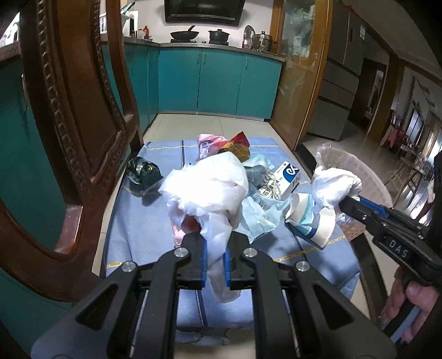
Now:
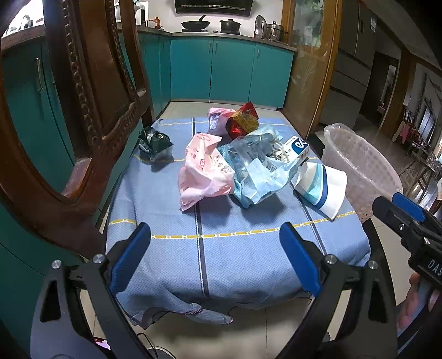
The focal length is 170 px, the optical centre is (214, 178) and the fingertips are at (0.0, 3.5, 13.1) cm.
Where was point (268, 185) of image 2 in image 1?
[261, 226]
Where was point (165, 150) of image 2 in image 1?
[155, 183]
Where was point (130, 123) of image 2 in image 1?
[118, 154]
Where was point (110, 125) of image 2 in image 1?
[97, 161]
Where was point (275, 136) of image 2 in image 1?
[266, 167]
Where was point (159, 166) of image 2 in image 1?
[149, 198]
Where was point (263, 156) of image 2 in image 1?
[254, 190]
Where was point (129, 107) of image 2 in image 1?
[117, 136]
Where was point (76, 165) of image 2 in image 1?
[67, 212]
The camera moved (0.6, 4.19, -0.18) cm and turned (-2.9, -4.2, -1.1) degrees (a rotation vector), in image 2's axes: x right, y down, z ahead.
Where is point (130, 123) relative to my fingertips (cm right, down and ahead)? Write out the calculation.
In image 1: (118, 154)
Lens distortion: too large to triangulate
Depth by eye ≈ 26.4 cm
Right of the camera ≈ -14.8 cm
Down from the camera ≈ -9.8 cm
From the fingertips = (right, down, depth) - fingertips = (-14.8, -9.8, 26.4) - (0.0, 3.5, 13.1) = (-14.8, -13.3, 13.3) cm
If I closed now, would that point be between the fingertips? no
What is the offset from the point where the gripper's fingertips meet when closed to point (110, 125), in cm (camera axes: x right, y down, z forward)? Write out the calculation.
In image 1: (97, 161)
Lens distortion: too large to triangulate
Depth by eye ≈ 20.0 cm
Right of the camera ≈ -14.7 cm
Down from the camera ≈ -7.5 cm
From the fingertips = (right, down, depth) - fingertips = (-14.7, -7.5, 20.0) - (0.0, 3.5, 13.1) = (-14.7, -11.0, 6.9) cm
If I closed now, would that point be between the fingertips? no
